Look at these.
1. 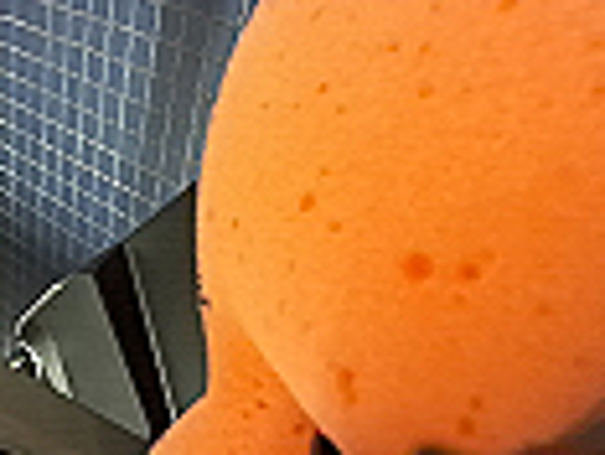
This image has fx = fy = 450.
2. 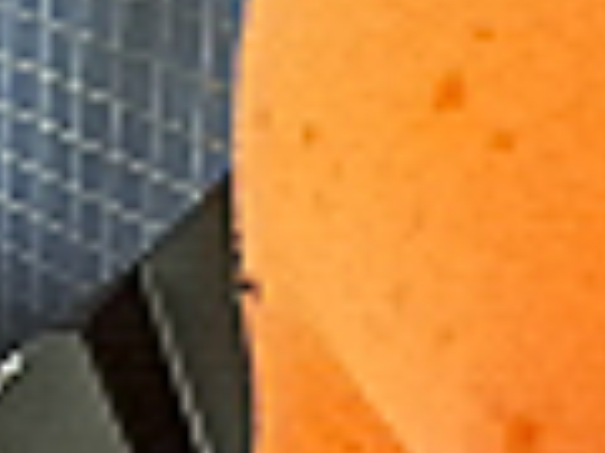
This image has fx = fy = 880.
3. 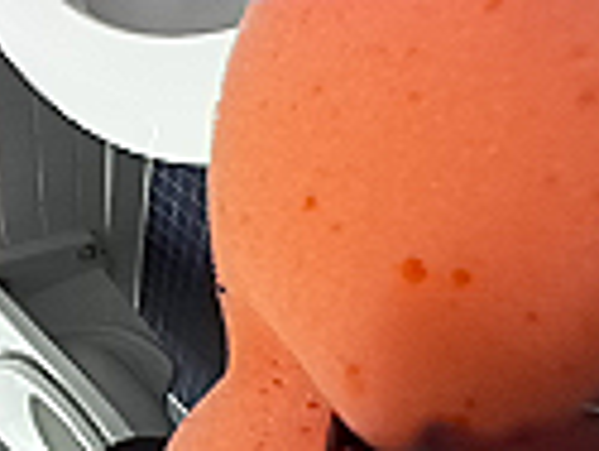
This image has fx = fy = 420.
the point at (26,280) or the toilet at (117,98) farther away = The point at (26,280).
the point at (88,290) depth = 102.5 cm.
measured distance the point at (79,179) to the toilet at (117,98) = 73.0 cm.
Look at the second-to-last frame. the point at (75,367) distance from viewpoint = 49.3 cm.
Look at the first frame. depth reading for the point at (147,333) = 47.2 cm.
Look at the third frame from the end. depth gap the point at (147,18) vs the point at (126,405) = 23.6 cm.
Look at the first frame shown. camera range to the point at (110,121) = 78.2 cm.
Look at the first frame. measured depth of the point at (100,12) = 73.7 cm.
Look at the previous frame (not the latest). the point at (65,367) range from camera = 49.9 cm.
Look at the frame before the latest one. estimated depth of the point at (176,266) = 49.8 cm.
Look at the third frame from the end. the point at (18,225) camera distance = 100.3 cm.
